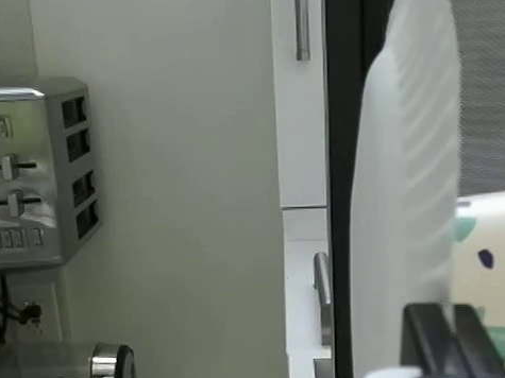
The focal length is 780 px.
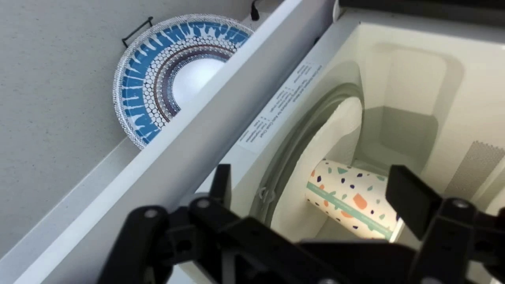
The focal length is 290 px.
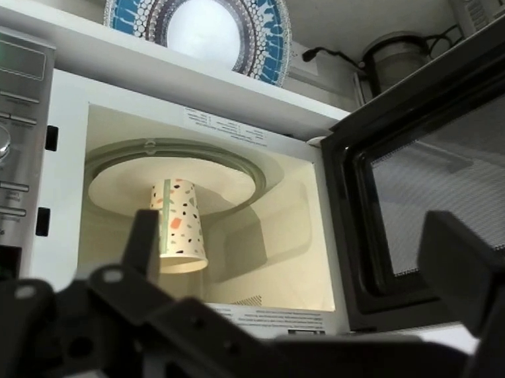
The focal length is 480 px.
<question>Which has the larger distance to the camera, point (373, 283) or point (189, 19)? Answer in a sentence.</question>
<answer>I think point (189, 19).</answer>
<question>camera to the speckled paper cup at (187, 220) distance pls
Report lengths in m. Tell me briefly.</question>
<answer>0.63 metres, roughly.</answer>
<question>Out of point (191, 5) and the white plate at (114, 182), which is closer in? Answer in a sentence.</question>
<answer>The white plate at (114, 182) is in front.</answer>
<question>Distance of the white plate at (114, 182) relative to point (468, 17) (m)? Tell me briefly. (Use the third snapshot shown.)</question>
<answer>roughly 0.89 metres</answer>
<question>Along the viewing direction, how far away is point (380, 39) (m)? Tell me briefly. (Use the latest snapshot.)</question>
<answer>Estimated at 1.29 metres.</answer>
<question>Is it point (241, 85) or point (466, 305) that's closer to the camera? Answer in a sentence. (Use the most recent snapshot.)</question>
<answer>Point (466, 305) is nearer the lens.</answer>
